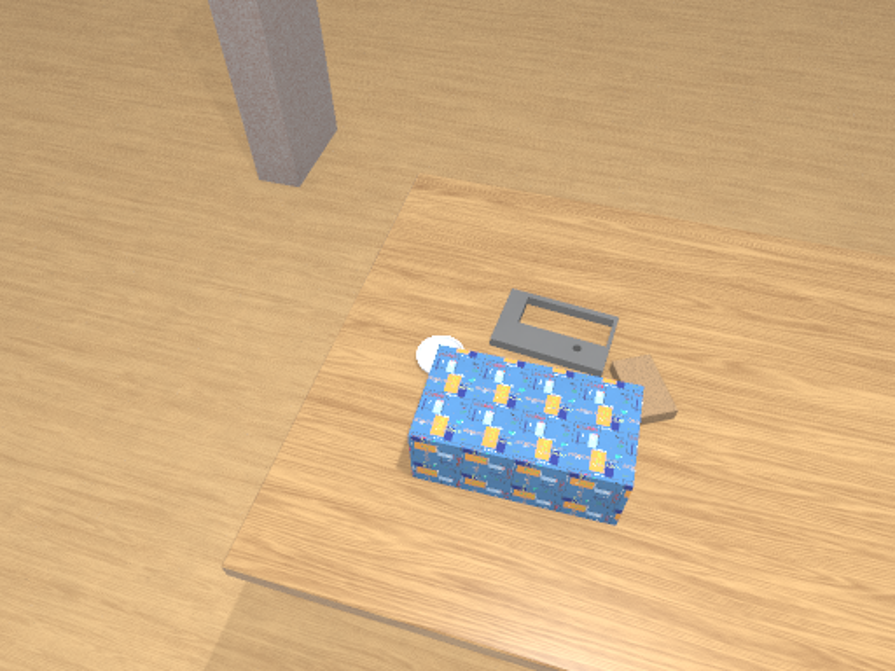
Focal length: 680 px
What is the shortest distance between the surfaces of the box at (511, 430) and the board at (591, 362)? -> 7.0 cm
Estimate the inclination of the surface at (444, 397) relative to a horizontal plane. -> 0°
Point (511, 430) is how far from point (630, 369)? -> 22.1 cm
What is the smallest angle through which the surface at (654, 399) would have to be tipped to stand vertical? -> 90°
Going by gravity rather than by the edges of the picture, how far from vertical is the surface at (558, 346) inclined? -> 89°
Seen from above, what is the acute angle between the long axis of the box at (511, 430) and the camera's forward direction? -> 74°
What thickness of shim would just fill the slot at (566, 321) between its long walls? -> 4.7 cm
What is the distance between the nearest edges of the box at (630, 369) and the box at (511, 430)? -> 1.1 cm
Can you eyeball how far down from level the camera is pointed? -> 52°
